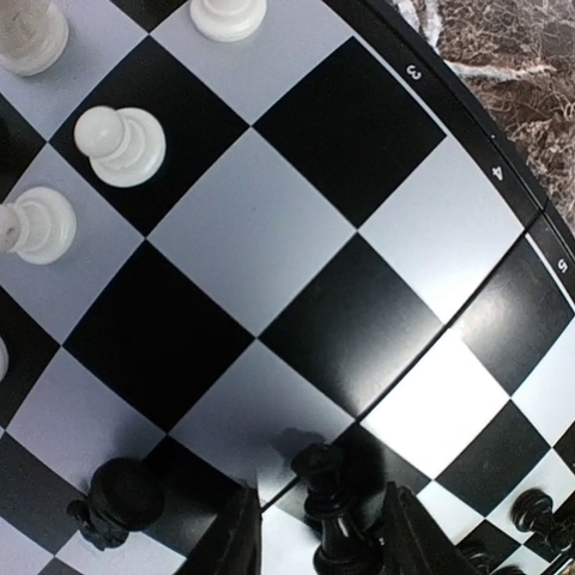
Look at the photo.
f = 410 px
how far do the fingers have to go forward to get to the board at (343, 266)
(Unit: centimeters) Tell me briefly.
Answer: Around 2.0 cm to go.
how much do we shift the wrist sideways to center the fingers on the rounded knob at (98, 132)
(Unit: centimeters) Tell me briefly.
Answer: Just about 3.5 cm left.
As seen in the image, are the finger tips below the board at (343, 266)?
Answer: Yes.
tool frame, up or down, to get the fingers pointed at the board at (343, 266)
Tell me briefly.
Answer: It's up in the gripper's frame.
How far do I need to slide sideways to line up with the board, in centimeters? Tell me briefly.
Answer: Something like 0.4 cm right.
